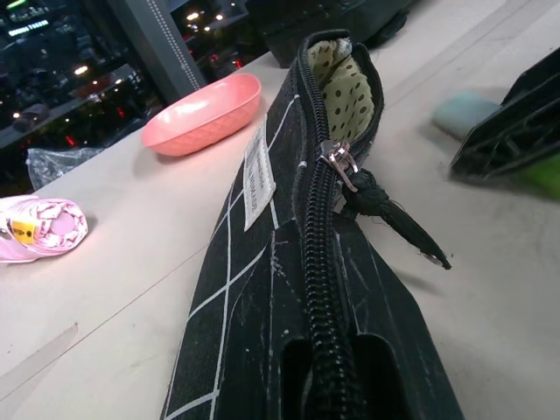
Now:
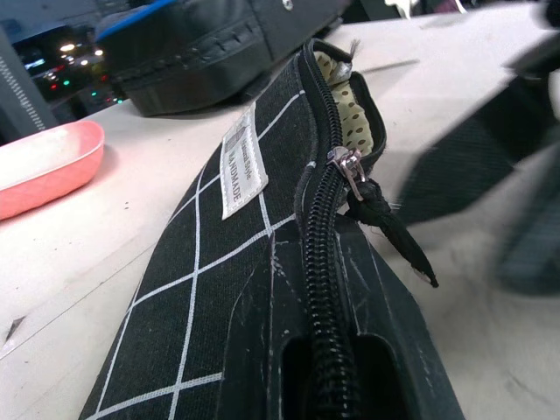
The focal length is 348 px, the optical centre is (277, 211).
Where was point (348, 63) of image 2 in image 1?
moved
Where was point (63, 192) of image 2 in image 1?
[230, 133]
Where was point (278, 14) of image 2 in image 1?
out of view
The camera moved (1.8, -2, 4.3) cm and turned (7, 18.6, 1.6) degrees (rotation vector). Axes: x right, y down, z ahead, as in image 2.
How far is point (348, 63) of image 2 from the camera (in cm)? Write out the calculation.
Match in image 1: it moved, so can't triangulate
Estimated depth ≈ 14.5 cm
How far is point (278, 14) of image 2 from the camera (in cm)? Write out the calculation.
Match in image 1: out of view, so can't triangulate
Estimated depth ≈ 40.8 cm
